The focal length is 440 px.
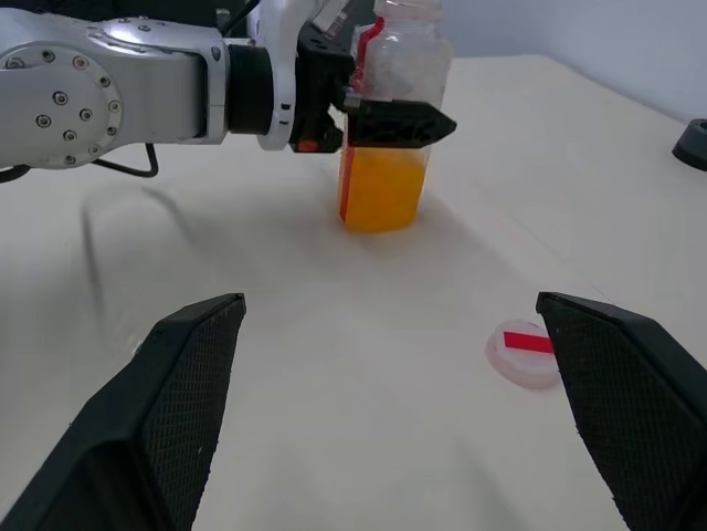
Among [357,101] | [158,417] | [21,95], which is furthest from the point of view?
[357,101]

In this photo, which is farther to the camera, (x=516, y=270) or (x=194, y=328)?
(x=516, y=270)

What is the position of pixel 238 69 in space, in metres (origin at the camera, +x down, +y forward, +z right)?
(-0.108, 0.236, -0.060)

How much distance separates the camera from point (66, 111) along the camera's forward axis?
19.4cm

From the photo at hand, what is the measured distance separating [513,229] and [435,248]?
0.247ft

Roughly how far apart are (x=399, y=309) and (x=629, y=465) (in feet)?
0.653

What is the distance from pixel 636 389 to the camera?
6.9 cm

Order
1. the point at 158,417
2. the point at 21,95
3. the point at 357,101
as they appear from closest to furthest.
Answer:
the point at 158,417 → the point at 21,95 → the point at 357,101

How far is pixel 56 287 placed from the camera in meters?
0.262

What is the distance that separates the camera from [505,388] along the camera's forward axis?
23.0 centimetres

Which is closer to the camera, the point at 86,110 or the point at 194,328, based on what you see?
the point at 194,328

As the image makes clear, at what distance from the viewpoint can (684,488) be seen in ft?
0.197

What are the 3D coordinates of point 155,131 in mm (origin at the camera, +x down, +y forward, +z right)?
(-71, 228, -102)

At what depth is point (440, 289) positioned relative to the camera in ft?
0.936

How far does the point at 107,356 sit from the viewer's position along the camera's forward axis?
228mm

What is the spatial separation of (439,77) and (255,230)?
6.30 inches

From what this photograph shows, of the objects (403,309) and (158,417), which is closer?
(158,417)

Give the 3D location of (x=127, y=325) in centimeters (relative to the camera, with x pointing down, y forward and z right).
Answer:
(3.4, 24.4, -12.4)

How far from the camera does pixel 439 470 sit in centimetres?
19.5

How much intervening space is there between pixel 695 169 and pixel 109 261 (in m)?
0.572

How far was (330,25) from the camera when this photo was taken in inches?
9.90

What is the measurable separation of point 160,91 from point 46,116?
52 mm

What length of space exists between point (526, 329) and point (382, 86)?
164 mm
